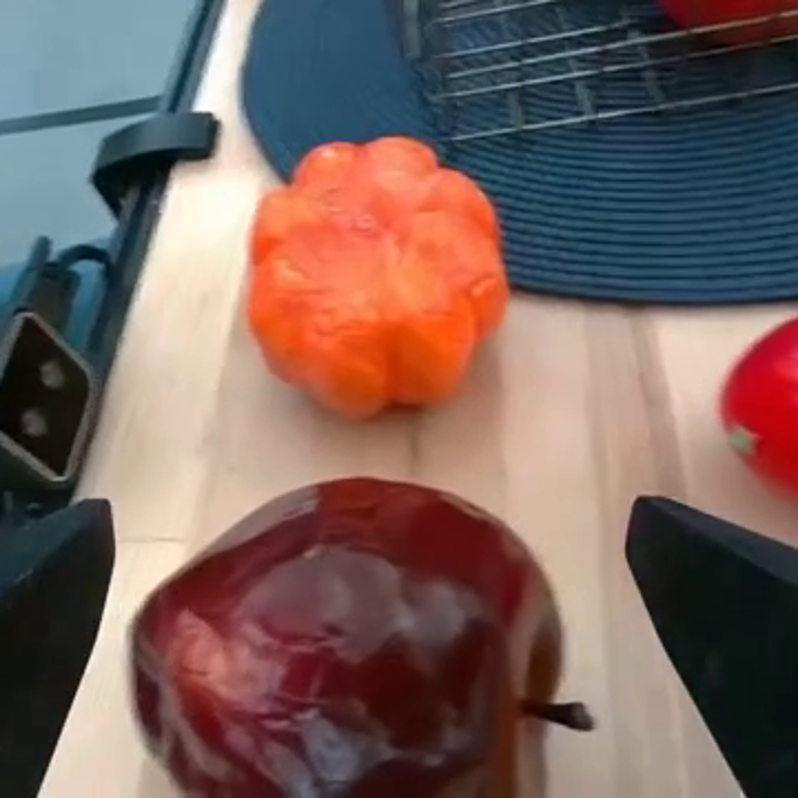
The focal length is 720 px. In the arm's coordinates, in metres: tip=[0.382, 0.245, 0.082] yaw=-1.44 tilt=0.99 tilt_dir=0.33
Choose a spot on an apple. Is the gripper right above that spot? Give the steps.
Apple: pixel (349, 650)
Going straight down, the gripper lands at: (391, 567)
Offset right in the image ≈ -0.008 m
Offset up in the image ≈ -0.013 m
Image right, in the arm's axes = (cos(yaw), sin(yaw)) = (cos(-1.44), sin(-1.44)) = (0.130, -0.991)
Image up, in the arm's axes = (-sin(yaw), cos(yaw)) = (0.991, 0.130)
Move = offset right × image right + offset up × image up = -0.008 × (0.130, -0.991) + (-0.013) × (0.991, 0.130) = (-0.014, 0.006) m
Target = tip + move = (0.382, 0.245) + (-0.014, 0.006) = (0.368, 0.251) m
Distance to move = √((-0.014)² + 0.006²) = 0.015 m
Lined up (within 0.02 m)? 0.015 < 0.02, so yes
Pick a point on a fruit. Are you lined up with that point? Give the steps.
Fruit: pixel (377, 291)
Going straight down, the gripper lands at: (391, 567)
Offset right in the image ≈ -0.001 m
Offset up in the image ≈ 0.082 m
Image right, in the arm's axes = (cos(yaw), sin(yaw)) = (cos(-1.44), sin(-1.44)) = (0.130, -0.991)
Image up, in the arm's axes = (-sin(yaw), cos(yaw)) = (0.991, 0.130)
Move = offset right × image right + offset up × image up = -0.001 × (0.130, -0.991) + 0.082 × (0.991, 0.130) = (0.081, 0.012) m
Target = tip + move = (0.382, 0.245) + (0.081, 0.012) = (0.463, 0.257) m
Distance to move = √(0.081² + 0.012²) = 0.082 m
Lined up (within 0.02 m)? 0.082 ≥ 0.02, so no
